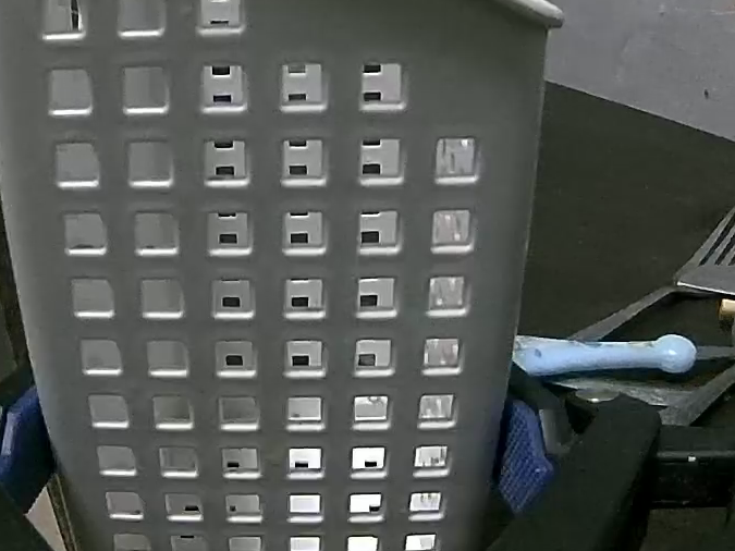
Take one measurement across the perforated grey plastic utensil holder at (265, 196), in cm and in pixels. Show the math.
Real size ~ 6.7 cm
Opposite edges: (3, 195), (540, 127)
Size in pixels = sqrt((540 - 3)**2 + (195 - 127)**2) = 541 px
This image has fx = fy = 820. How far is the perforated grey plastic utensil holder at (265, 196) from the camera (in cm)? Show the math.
Depth = focal length * real size / size in pixels = 820 * 6.7 / 541 = 10.2 cm
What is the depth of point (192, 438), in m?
0.110
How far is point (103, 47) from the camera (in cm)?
9.3
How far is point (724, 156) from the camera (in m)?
0.486
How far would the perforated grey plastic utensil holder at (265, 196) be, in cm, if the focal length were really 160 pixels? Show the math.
Depth = focal length * real size / size in pixels = 160 * 6.7 / 541 = 2.0 cm
